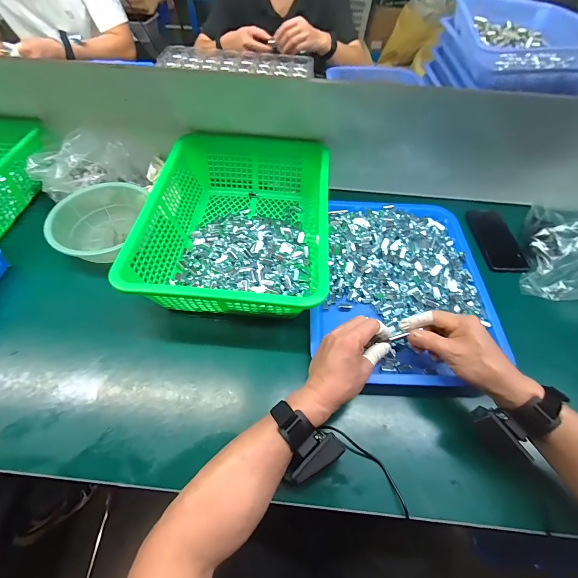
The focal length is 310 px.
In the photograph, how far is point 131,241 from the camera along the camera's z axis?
466 mm

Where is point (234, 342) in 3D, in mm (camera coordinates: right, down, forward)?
(-87, 86, 503)

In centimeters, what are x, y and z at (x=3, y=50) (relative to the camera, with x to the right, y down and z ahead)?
(-85.2, -71.1, 93.3)

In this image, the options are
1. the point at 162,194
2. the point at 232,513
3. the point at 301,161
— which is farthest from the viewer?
the point at 301,161

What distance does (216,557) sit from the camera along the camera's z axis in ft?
1.023

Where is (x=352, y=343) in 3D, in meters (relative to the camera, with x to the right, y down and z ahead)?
(0.080, 0.068, 0.391)

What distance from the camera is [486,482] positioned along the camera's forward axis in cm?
40.6

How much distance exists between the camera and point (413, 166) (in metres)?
0.685

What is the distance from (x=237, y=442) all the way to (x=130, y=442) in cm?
16.1

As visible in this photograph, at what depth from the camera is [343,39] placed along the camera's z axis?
96.6cm

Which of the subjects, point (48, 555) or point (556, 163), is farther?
point (48, 555)

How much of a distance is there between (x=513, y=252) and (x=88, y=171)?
0.900 meters

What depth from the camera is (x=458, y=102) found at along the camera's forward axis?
57.5 centimetres

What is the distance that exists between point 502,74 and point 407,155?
0.226m

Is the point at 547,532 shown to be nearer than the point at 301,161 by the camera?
Yes

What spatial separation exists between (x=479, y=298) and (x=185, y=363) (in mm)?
490

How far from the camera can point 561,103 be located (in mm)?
568

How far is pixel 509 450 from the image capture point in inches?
16.50

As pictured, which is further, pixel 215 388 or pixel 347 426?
pixel 215 388

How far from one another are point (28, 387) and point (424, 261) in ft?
2.177

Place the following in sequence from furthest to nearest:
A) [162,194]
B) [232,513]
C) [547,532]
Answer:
[162,194], [547,532], [232,513]

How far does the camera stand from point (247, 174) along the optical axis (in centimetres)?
68.2

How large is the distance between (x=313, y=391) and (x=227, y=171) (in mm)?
508
